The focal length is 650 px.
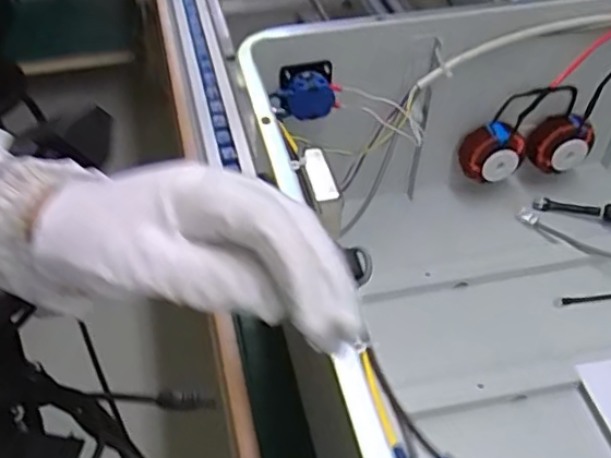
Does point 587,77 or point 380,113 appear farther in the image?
point 587,77

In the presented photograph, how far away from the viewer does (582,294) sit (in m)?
0.652

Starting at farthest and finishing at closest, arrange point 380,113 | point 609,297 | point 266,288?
point 609,297
point 380,113
point 266,288

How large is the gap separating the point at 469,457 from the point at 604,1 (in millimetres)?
442

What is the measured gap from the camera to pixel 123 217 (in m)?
0.246

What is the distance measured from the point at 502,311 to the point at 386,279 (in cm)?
11.4

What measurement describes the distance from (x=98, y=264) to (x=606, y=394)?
0.484 m

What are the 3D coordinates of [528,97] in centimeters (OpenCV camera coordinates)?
(23.2, -13.7, 68.6)

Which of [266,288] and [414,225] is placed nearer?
[266,288]

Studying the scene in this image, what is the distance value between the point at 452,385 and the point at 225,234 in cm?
38.9

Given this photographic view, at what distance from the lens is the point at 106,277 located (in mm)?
242

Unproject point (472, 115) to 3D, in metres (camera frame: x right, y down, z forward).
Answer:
(0.178, -0.122, 0.700)

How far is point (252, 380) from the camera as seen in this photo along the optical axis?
2.077ft

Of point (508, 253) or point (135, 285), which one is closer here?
point (135, 285)

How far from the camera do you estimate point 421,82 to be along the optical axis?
24.34 inches

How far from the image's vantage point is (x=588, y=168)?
32.29 inches

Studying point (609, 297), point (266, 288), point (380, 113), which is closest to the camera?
point (266, 288)

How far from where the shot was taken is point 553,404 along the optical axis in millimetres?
564

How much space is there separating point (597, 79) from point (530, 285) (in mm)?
221

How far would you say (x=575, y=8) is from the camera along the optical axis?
628mm

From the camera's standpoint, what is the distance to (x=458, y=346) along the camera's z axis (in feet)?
1.966

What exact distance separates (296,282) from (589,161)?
2.268 feet

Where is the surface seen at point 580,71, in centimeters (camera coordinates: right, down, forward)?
(27.9, -16.0, 67.2)
